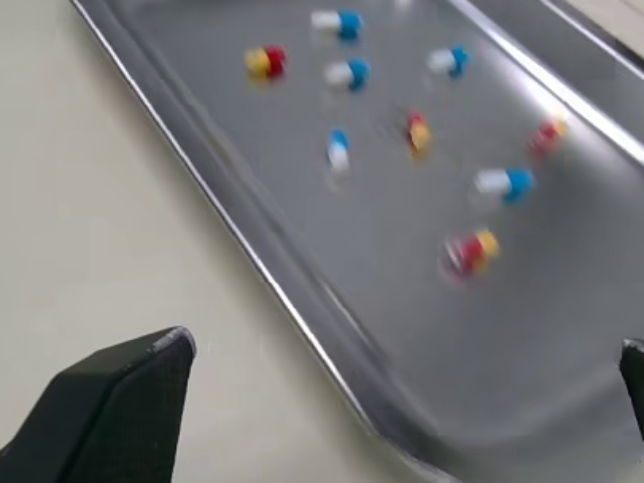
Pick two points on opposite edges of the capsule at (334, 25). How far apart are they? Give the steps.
Actual size ≈ 2.3 cm
Opposite edges: (312, 25), (361, 25)
Size in the image = 361 - 312 = 49 px
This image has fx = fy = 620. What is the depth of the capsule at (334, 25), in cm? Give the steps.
Distance = focal length × actual size / size in the image = 620 × 2.3 / 49 = 29.1 cm
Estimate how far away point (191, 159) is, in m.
0.197
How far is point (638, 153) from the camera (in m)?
0.270
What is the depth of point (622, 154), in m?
0.270
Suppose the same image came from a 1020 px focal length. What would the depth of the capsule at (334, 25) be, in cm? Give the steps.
Distance = focal length × actual size / size in the image = 1020 × 2.3 / 49 = 47.9 cm
